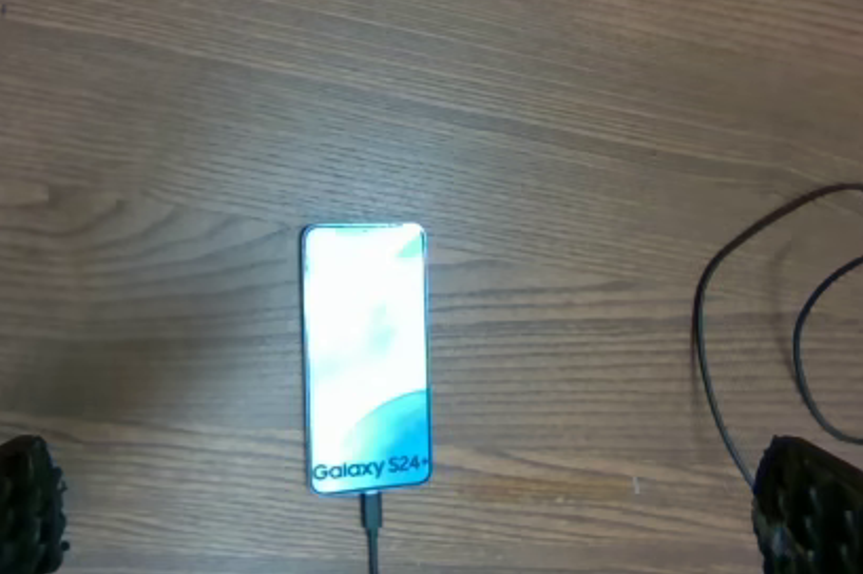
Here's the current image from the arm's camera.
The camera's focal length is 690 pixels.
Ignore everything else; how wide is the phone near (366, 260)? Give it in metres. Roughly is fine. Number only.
0.08

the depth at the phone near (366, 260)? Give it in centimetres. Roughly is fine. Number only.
41

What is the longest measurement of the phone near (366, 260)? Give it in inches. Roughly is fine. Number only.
6

